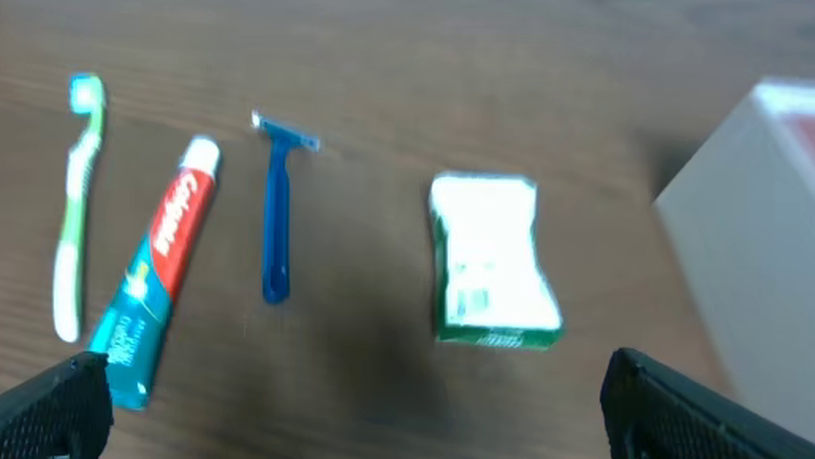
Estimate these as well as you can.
Give me a length estimate for the white-green packet. Answer in a sentence. That's around 3.5 inches.
What would you say the width of the white-green packet is? Answer in a sentence. I'd say 1.9 inches.
